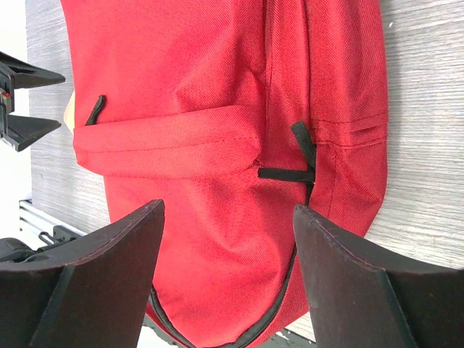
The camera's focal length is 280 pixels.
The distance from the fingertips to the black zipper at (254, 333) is 0.107 meters.
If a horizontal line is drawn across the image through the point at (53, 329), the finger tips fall above it.
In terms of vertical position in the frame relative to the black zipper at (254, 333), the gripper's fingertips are further up.
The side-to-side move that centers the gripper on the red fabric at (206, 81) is 0.016 meters left.
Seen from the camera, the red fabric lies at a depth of 0.205 meters.
